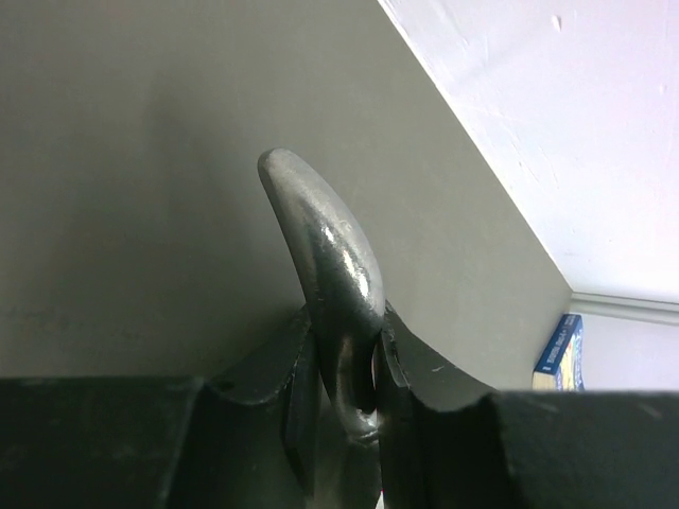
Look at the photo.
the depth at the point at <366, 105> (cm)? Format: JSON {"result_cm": 17.0}
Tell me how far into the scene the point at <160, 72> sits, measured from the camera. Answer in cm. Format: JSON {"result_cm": 10.0}
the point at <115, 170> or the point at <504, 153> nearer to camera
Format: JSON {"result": "point at <115, 170>"}
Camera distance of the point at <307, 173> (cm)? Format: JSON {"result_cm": 10.1}
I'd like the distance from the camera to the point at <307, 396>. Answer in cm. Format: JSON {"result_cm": 10.4}
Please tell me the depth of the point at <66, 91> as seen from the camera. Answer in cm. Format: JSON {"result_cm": 8.5}
